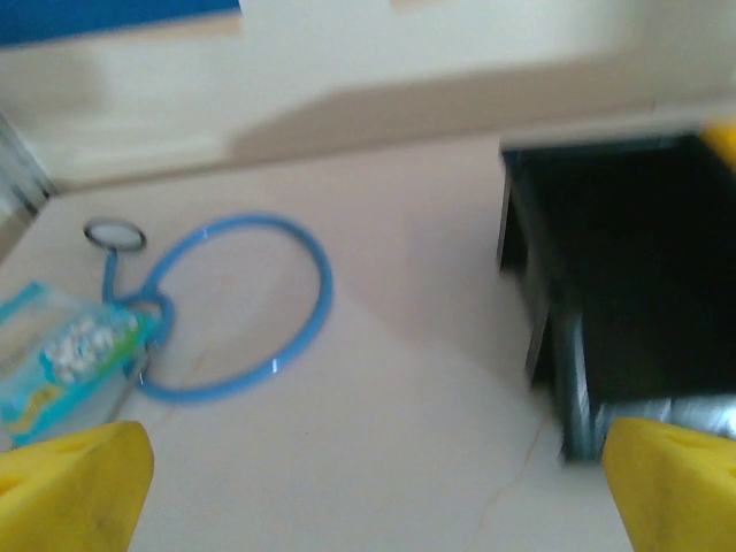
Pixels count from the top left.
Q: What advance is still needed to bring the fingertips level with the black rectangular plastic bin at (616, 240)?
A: 23.1 cm
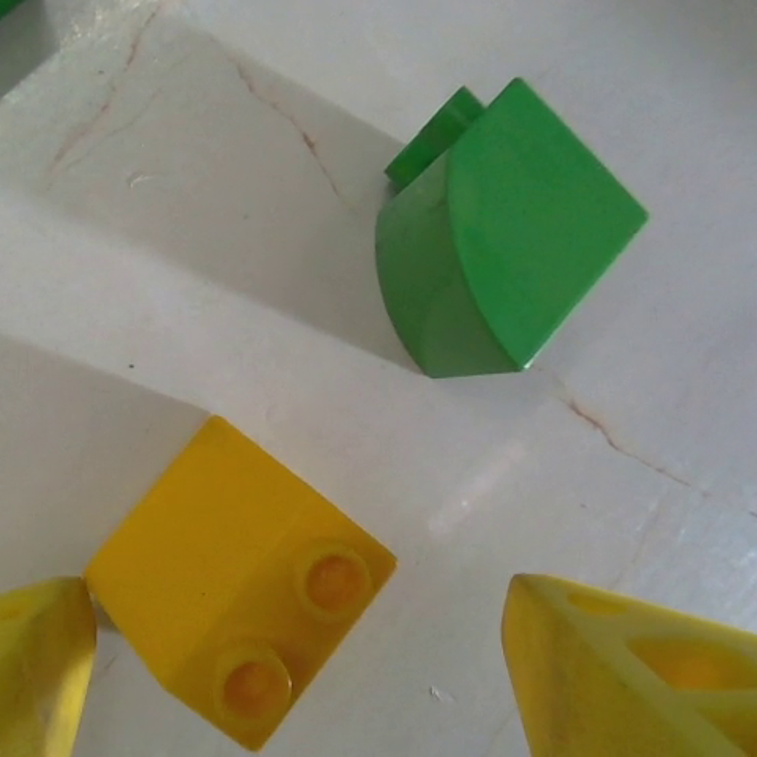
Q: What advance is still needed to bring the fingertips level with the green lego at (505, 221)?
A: 1.7 cm
